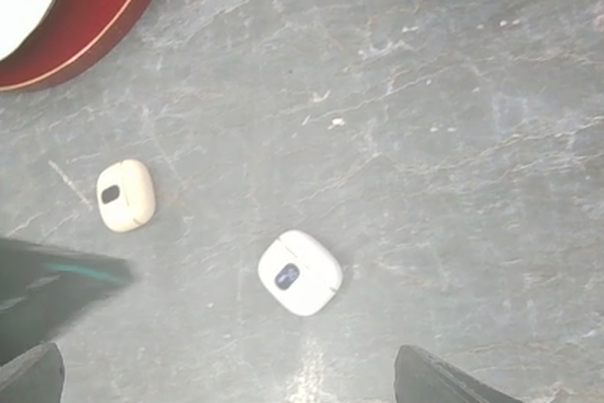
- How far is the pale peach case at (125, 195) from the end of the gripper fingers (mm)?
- 313 mm
